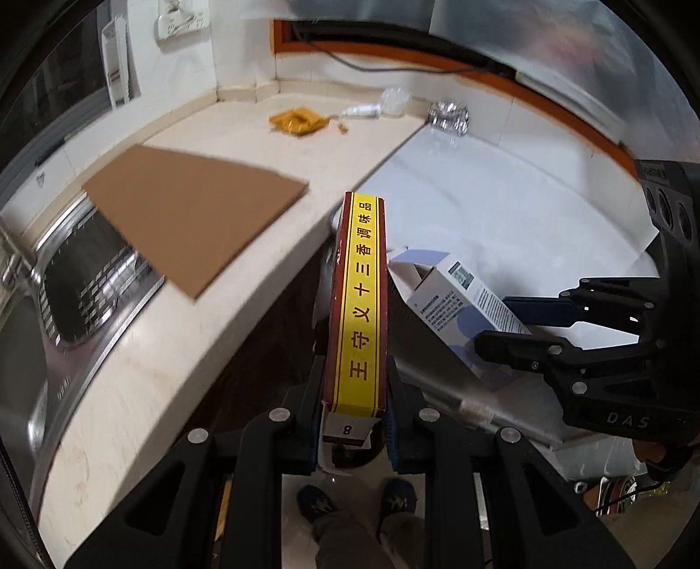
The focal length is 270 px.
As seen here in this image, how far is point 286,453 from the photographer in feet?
0.212

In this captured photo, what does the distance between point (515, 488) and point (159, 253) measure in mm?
293

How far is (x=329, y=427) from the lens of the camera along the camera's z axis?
0.300 feet

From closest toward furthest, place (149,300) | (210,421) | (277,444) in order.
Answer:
(277,444) → (149,300) → (210,421)

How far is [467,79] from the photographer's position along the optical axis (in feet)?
1.113

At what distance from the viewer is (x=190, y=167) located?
299mm

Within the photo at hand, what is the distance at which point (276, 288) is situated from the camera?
9.31 inches

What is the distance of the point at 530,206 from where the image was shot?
307 mm

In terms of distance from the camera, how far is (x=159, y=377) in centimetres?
15.7

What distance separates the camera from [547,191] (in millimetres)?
346

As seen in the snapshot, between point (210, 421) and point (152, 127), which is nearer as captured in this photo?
point (210, 421)

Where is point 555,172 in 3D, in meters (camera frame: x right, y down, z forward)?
(0.405, -0.241, 0.371)

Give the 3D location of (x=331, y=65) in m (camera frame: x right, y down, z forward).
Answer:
(-0.038, -0.505, 0.434)

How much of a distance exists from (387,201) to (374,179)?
4.4cm

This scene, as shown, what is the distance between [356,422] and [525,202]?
1.244ft

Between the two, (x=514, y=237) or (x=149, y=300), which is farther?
(x=514, y=237)

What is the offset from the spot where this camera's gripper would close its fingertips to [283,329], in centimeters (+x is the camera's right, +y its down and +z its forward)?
(-8.5, 1.0, 21.5)

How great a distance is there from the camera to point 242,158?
32.1 centimetres

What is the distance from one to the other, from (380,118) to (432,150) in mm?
140

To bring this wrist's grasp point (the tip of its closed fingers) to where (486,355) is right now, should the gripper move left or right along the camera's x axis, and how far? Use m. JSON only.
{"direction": "right", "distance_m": 0.075}

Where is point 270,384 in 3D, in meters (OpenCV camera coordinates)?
(-0.122, 0.138, 0.394)

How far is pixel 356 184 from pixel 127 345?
284 mm

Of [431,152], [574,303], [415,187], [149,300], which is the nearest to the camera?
[574,303]

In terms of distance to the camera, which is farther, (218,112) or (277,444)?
(218,112)

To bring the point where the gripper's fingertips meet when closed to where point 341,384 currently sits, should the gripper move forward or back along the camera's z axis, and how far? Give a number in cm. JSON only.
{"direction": "back", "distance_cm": 4.9}

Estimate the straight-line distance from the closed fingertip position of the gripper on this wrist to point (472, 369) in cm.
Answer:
7.7

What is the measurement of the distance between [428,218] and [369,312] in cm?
20.1
